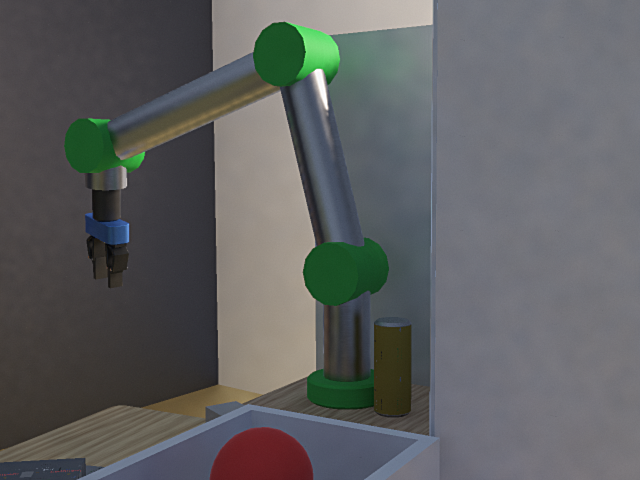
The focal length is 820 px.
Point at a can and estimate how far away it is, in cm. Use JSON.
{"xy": [392, 366], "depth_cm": 112.8}
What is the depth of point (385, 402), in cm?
113.6
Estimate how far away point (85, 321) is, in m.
3.914
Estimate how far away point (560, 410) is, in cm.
69.0
